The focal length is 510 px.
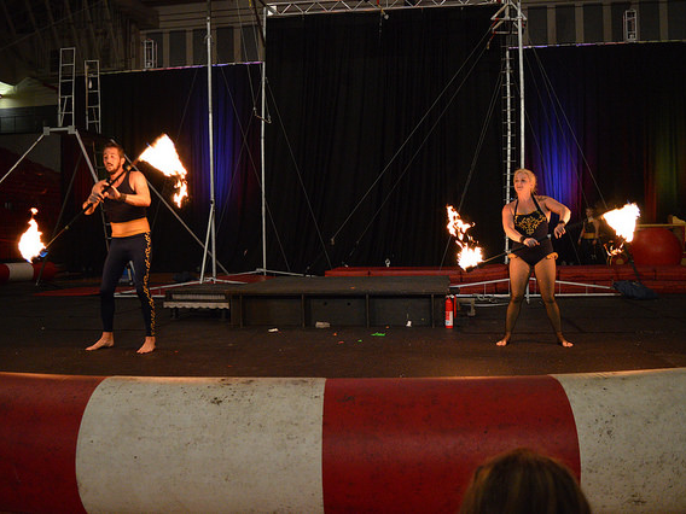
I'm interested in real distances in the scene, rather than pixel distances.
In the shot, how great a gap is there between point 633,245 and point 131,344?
10708 mm

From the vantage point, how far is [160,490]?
1.73 m

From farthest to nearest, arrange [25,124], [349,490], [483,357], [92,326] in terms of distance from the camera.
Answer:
[25,124], [92,326], [483,357], [349,490]

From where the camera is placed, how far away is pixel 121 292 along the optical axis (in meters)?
9.56

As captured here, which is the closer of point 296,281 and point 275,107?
point 296,281

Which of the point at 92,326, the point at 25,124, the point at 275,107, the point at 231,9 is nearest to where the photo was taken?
the point at 92,326

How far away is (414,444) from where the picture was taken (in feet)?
5.36

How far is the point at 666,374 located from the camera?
185cm

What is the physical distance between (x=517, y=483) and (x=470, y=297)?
26.3 feet

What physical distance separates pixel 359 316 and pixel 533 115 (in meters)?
9.75

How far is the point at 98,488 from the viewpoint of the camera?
176cm

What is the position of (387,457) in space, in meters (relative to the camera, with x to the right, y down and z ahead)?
(0.14, 0.64, 1.63)

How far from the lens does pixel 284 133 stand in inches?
517

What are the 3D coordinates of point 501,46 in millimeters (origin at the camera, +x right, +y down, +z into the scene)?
(3578, -4748, 11585)

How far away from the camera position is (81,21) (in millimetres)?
20618

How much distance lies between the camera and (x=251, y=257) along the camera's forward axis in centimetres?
1453

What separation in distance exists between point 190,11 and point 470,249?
1577cm

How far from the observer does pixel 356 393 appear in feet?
5.84

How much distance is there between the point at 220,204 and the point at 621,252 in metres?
10.4

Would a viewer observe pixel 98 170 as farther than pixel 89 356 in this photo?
Yes

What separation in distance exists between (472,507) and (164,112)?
1634 centimetres

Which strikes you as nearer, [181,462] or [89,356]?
[181,462]

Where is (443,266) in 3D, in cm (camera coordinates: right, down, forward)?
(258, 23, 1318)
